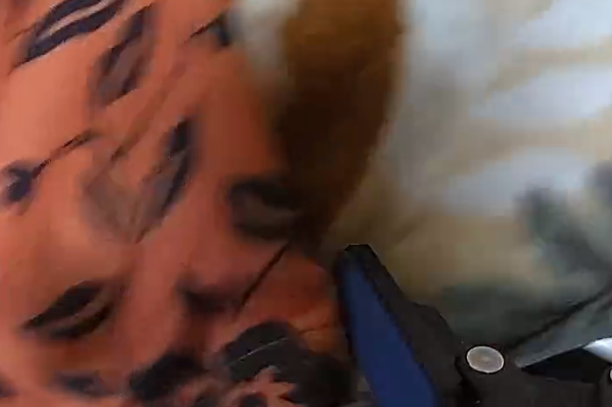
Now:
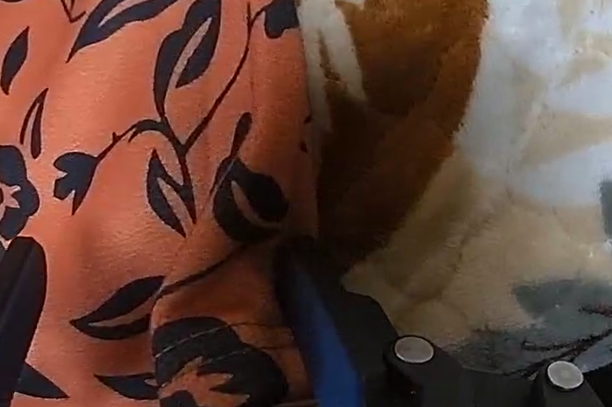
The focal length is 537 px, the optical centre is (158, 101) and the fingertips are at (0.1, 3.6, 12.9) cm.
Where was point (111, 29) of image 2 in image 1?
[53, 43]
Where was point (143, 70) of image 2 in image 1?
[83, 84]
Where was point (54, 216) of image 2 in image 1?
[0, 225]
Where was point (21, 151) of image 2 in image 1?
out of view
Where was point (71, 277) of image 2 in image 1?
[17, 283]
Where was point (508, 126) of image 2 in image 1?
[431, 137]
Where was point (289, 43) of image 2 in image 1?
[215, 63]
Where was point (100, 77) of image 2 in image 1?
[42, 90]
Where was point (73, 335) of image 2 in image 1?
[24, 337]
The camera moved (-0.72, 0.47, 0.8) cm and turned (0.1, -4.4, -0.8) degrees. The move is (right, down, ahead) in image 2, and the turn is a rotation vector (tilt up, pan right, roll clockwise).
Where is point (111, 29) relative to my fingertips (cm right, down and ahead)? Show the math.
Match in image 1: (53, 43)
Lens distortion: too large to triangulate
Depth by eye ≈ 17.1 cm
Right of the camera = (x - centre x) × depth / focal length = (111 - 158) × 17.1 / 537 = -1.5 cm
Down from the camera = (y - centre y) × depth / focal length = (29 - 101) × 17.1 / 537 = -2.3 cm
Offset = (right, down, depth) - fingertips = (-1.5, -2.3, 17.1) - (0.1, 3.6, 12.9) = (-1.6, -5.9, 4.2) cm
Between the fingers? no
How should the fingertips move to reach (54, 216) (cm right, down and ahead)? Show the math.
Match in image 1: (0, 225)
Lens distortion: too large to triangulate
Depth by eye ≈ 16.9 cm
Right of the camera ≈ -3.4 cm
Down from the camera ≈ 3.7 cm
Offset = (right, down, depth) - fingertips = (-3.4, 3.7, 16.9) - (0.1, 3.6, 12.9) = (-3.5, 0.1, 4.0) cm
Between the fingers? no
